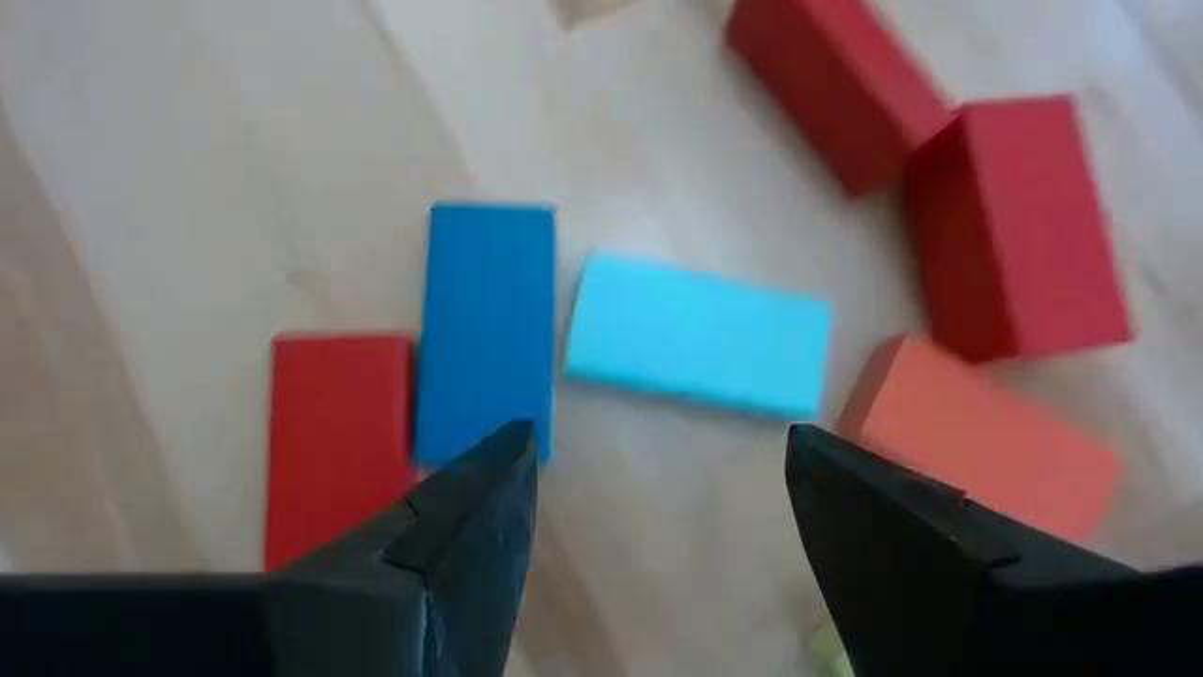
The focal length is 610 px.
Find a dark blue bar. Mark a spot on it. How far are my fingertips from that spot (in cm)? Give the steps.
Where the fingertips would meet: at (670, 447), depth ≈ 10.9 cm
Dark blue bar: at (485, 330), depth ≈ 13.8 cm
Forward = object depth - fingertip depth = 13.8 - 10.9 = 2.9 cm
Right of the fingertips ≈ -3.9 cm
Down from the fingertips ≈ -2.1 cm
Straight-line distance = √(forward² + right² + down²) = √(2.9² + (-3.9)² + (-2.1)²) = 5.3 cm
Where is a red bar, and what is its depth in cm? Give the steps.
Location: (339, 442)
Opposite edges: (269, 449), (410, 454)
Apparent span = √((410 - 269)² + (454 - 449)²) = 141 px
True span ≈ 3.0 cm
Distance from the camera = focal length × true span / apparent span = 610 × 3.0 / 141 = 13.0 cm
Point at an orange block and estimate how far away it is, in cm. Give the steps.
Location: (978, 442)
Opposite edges: (859, 375), (1114, 497)
Apparent span = √((1114 - 859)² + (497 - 375)²) = 283 px
True span ≈ 6.4 cm
Distance from the camera = focal length × true span / apparent span = 610 × 6.4 / 283 = 13.8 cm
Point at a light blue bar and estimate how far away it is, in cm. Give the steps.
Location: (700, 337)
Opposite edges: (572, 312), (828, 361)
Apparent span = √((828 - 572)² + (361 - 312)²) = 261 px
True span ≈ 6.1 cm
Distance from the camera = focal length × true span / apparent span = 610 × 6.1 / 261 = 14.3 cm
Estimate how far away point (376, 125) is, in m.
0.16
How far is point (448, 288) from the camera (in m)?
0.14
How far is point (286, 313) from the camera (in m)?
0.15
